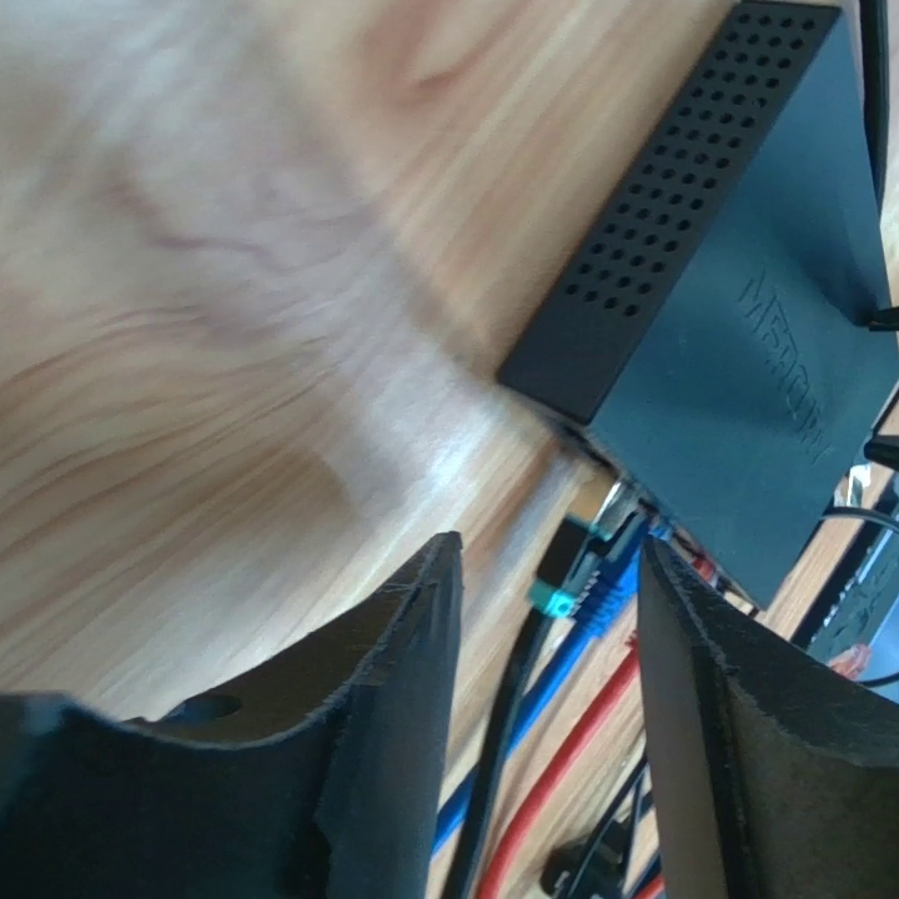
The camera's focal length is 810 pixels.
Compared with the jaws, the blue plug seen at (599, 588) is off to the right.
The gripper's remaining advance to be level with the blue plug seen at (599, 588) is 26 mm.
